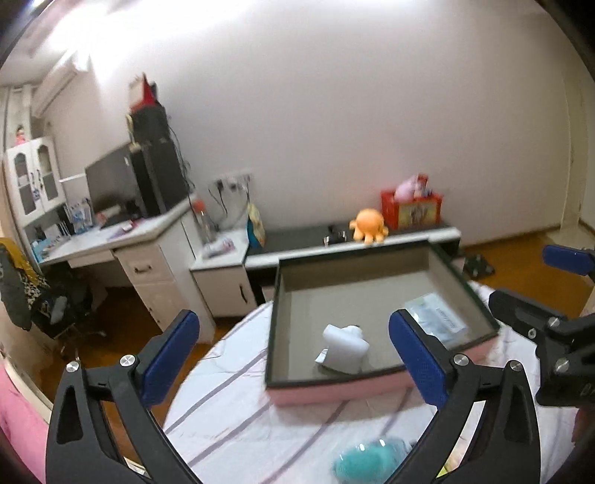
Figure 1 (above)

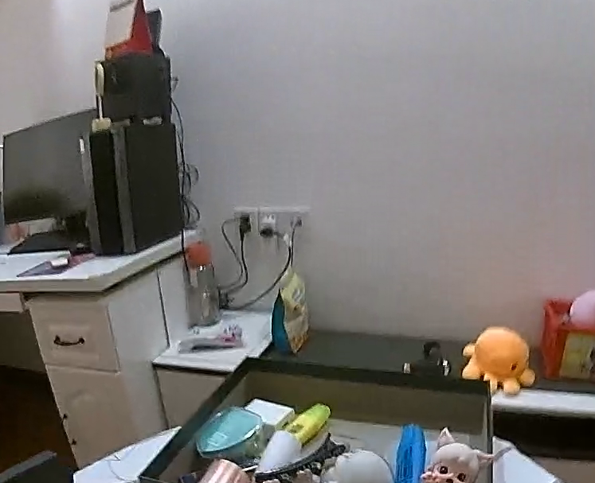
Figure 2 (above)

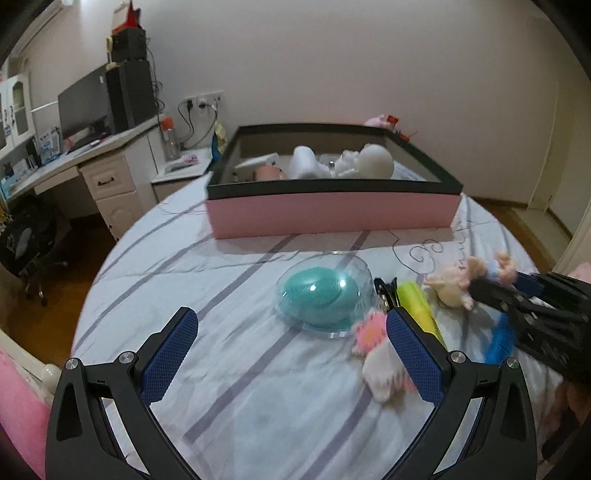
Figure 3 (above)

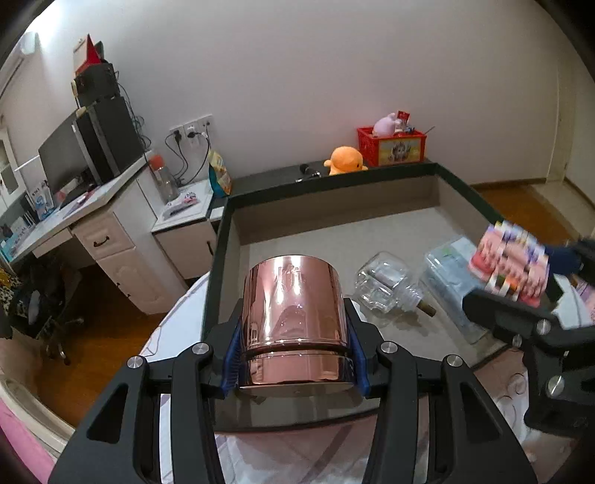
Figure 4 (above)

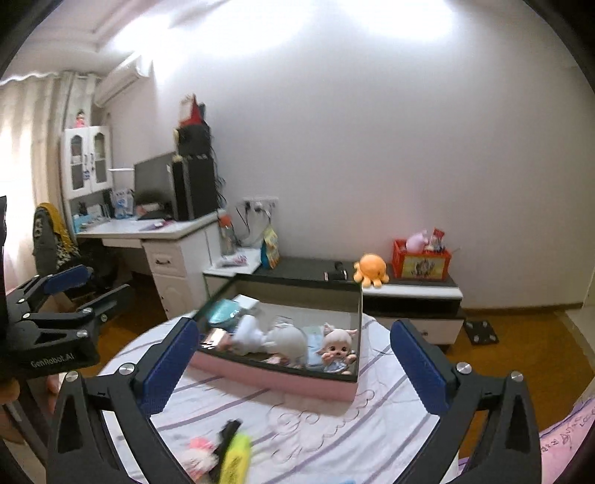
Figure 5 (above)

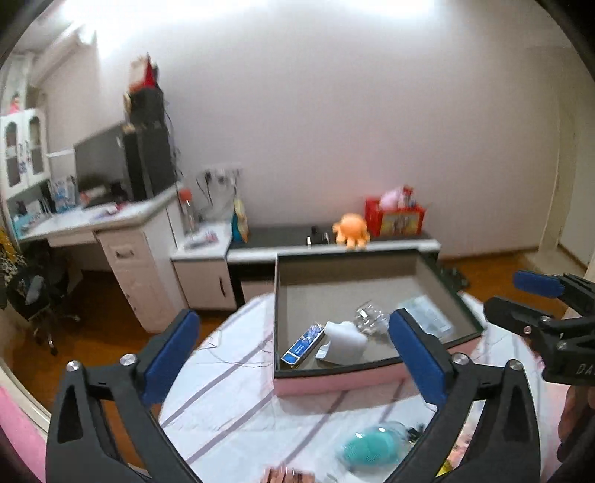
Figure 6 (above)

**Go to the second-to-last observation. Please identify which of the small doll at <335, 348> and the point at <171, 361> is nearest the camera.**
point at <171, 361>

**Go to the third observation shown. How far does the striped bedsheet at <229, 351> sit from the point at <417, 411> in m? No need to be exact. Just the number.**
0.13

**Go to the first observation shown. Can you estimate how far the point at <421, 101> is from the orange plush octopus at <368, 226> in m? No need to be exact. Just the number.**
0.86

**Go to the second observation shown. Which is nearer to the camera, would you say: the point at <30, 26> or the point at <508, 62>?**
point at <508, 62>

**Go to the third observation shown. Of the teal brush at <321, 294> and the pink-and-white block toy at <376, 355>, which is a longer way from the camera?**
teal brush

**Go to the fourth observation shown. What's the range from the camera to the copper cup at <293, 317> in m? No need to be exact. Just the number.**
0.07

